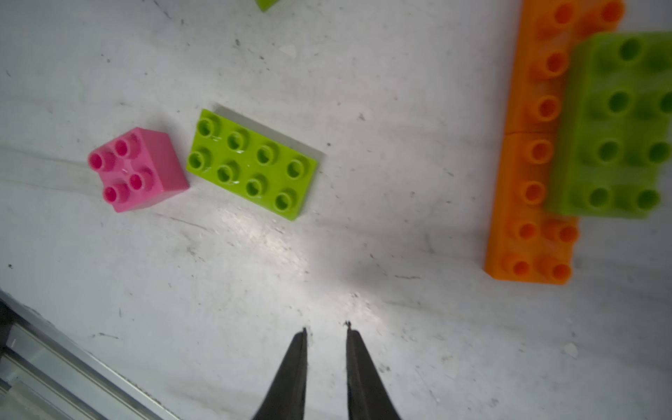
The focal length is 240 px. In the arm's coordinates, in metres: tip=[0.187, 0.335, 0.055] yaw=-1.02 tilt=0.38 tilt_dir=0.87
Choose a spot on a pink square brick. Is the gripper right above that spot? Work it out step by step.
Pink square brick: at (136, 163)
Spot straight below the gripper: (339, 298)
Offset right in the image ≈ -0.100 m
Offset up in the image ≈ 0.068 m
Image right, in the arm's axes = (cos(yaw), sin(yaw)) = (cos(-1.02), sin(-1.02)) = (0.523, -0.852)
Image up, in the arm's axes = (-sin(yaw), cos(yaw)) = (0.852, 0.523)
Move = offset right × image right + offset up × image up = -0.100 × (0.523, -0.852) + 0.068 × (0.852, 0.523) = (0.006, 0.121) m
New position = tip + move = (0.187, 0.335) + (0.006, 0.121) = (0.193, 0.456) m
Length of the move = √(0.006² + 0.121²) = 0.121 m
Lined up (within 0.02 m)? 0.121 ≥ 0.02, so no
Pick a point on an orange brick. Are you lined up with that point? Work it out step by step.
Orange brick: at (556, 23)
Spot straight below the gripper: (339, 298)
Offset right in the image ≈ 0.085 m
Offset up in the image ≈ 0.119 m
Image right, in the arm's axes = (cos(yaw), sin(yaw)) = (cos(-1.02), sin(-1.02)) = (0.523, -0.852)
Image up, in the arm's axes = (-sin(yaw), cos(yaw)) = (0.852, 0.523)
Move = offset right × image right + offset up × image up = 0.085 × (0.523, -0.852) + 0.119 × (0.852, 0.523) = (0.146, -0.010) m
New position = tip + move = (0.187, 0.335) + (0.146, -0.010) = (0.333, 0.325) m
Length of the move = √(0.146² + (-0.010)²) = 0.146 m
Lined up (within 0.02 m)? 0.146 ≥ 0.02, so no
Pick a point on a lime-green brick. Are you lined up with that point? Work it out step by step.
Lime-green brick: at (234, 158)
Spot straight below the gripper: (339, 298)
Offset right in the image ≈ -0.053 m
Offset up in the image ≈ 0.072 m
Image right, in the arm's axes = (cos(yaw), sin(yaw)) = (cos(-1.02), sin(-1.02)) = (0.523, -0.852)
Image up, in the arm's axes = (-sin(yaw), cos(yaw)) = (0.852, 0.523)
Move = offset right × image right + offset up × image up = -0.053 × (0.523, -0.852) + 0.072 × (0.852, 0.523) = (0.034, 0.083) m
New position = tip + move = (0.187, 0.335) + (0.034, 0.083) = (0.221, 0.418) m
Length of the move = √(0.034² + 0.083²) = 0.090 m
Lined up (within 0.02 m)? 0.090 ≥ 0.02, so no
